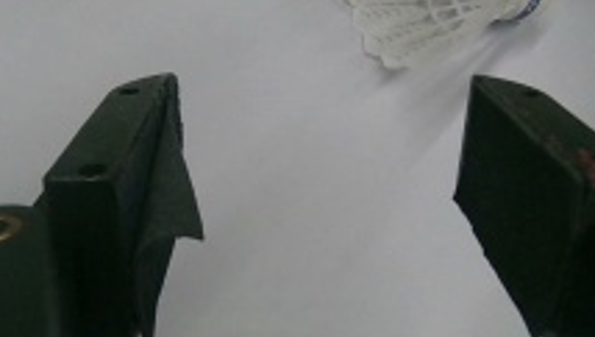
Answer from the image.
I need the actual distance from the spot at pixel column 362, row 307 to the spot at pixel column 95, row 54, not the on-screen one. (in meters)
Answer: 0.118m
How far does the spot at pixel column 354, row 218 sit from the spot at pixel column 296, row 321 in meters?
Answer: roughly 0.039m
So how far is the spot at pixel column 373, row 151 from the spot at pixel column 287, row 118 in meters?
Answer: ~0.032m
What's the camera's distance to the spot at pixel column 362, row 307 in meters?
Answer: Estimated at 0.184m.
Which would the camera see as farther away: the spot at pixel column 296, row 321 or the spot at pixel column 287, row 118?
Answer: My answer is the spot at pixel column 287, row 118.
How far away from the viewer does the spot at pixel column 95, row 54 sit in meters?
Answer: The depth is 0.196m.
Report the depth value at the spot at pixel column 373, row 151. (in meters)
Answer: 0.208m or so.
